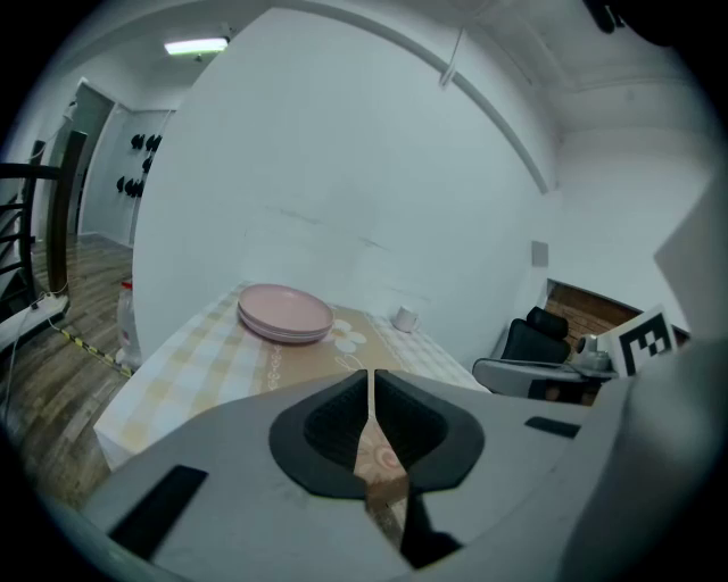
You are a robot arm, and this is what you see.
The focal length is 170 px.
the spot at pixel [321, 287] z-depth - 669 mm
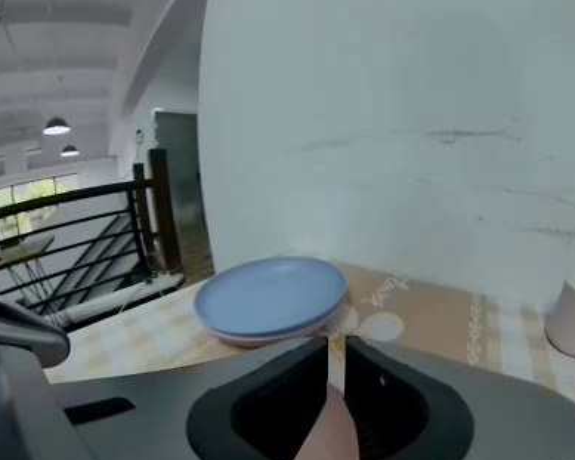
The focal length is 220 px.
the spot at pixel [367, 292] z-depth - 389 mm
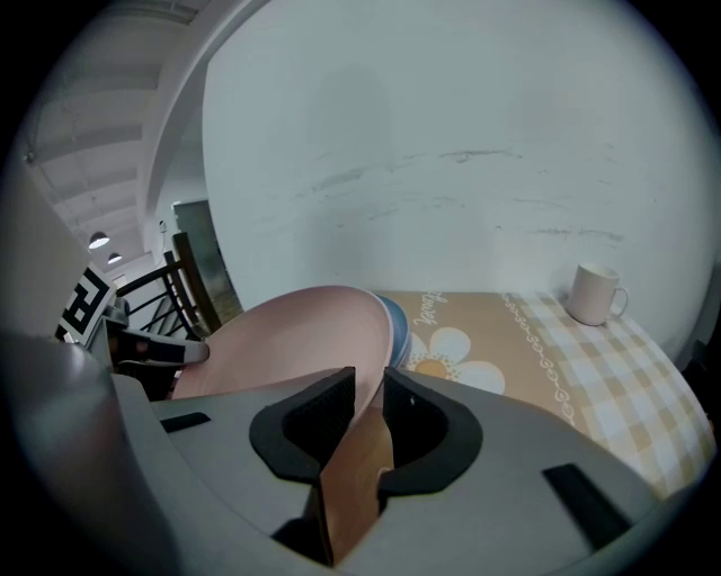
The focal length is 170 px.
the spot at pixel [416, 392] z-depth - 73 mm
